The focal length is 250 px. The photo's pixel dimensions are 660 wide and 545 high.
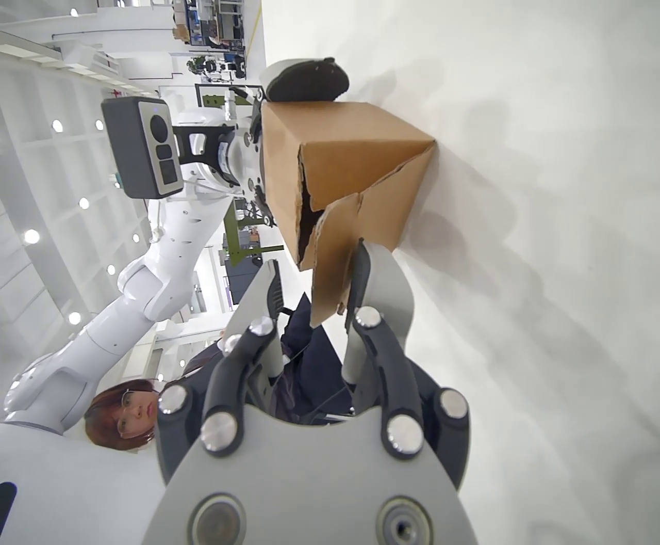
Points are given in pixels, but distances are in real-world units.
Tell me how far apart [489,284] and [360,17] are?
0.199 meters

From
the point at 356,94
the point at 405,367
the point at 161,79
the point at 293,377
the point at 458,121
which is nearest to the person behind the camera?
the point at 405,367

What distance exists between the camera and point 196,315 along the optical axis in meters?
5.766

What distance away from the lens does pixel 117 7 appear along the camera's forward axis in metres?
3.673

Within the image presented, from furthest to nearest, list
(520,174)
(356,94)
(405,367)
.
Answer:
(356,94) → (520,174) → (405,367)

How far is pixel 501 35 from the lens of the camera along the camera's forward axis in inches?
3.25

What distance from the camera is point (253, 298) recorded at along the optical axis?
3.96 inches

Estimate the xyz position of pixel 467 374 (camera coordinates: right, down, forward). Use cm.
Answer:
(8.6, 6.5, 13.3)

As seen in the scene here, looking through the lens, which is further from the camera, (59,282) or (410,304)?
(59,282)

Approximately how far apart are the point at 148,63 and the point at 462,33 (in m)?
7.231

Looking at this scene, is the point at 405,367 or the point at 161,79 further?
the point at 161,79

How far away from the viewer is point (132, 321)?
44.1 centimetres

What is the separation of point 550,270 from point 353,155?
94 mm

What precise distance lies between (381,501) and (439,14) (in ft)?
0.593

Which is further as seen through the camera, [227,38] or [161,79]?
[161,79]

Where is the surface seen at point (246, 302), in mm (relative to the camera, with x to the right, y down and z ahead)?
(-29, 17, 99)

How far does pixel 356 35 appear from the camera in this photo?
17.6 cm

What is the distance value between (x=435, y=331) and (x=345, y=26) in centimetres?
24.1

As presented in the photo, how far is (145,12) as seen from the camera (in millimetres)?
3841

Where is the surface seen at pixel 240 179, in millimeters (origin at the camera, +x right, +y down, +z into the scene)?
(-76, -79, 241)

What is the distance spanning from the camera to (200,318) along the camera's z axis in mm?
5731

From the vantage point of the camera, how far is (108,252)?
5.117 meters

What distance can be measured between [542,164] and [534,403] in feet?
0.322
